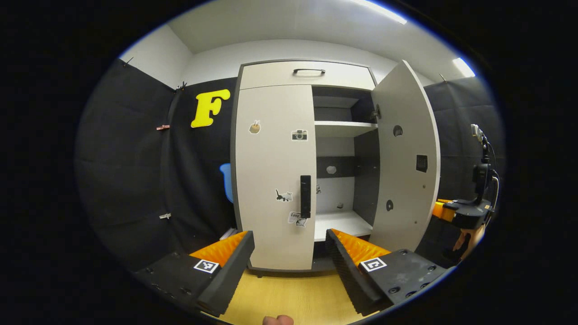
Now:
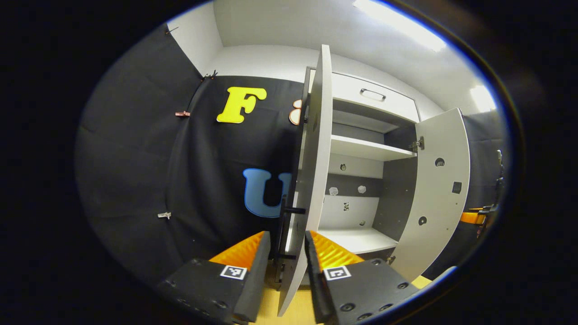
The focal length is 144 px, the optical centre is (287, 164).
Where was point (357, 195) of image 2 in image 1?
[329, 176]
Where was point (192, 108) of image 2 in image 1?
[170, 120]
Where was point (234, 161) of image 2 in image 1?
[211, 159]
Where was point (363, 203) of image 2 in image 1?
[337, 184]
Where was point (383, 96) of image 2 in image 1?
[321, 71]
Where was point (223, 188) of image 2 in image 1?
[207, 184]
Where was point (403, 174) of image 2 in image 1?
[370, 150]
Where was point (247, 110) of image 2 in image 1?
[215, 112]
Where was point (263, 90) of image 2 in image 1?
[227, 90]
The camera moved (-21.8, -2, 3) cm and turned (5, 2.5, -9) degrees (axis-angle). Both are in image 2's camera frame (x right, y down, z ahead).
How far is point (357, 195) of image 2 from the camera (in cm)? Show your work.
In image 1: (329, 176)
Lens distortion: too large to triangulate
Estimated depth ≈ 70.5 cm
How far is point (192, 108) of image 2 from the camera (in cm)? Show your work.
In image 1: (170, 120)
Lens distortion: too large to triangulate
Estimated depth ≈ 74.2 cm
